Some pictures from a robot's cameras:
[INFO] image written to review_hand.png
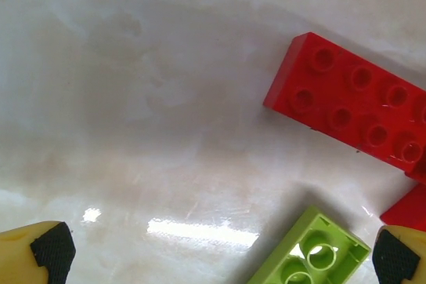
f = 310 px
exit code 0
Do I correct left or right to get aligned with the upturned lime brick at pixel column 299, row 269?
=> right
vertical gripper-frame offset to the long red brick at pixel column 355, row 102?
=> 1.2 inches up
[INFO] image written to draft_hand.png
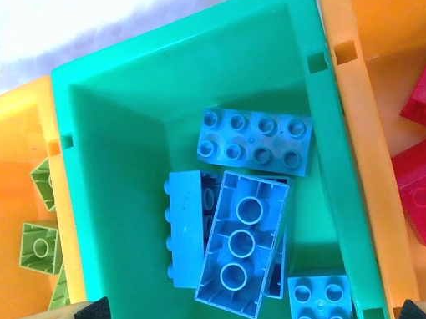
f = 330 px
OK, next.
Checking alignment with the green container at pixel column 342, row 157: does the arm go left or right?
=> right
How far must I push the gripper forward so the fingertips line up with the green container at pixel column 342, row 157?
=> 1.5 inches
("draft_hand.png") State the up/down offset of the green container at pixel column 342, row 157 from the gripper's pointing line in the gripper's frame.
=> 1.4 inches up
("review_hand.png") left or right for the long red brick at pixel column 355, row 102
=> right
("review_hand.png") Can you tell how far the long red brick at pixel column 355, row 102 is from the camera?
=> 4.5 inches
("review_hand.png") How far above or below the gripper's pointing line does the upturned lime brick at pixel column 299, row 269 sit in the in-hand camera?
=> 1.7 inches down
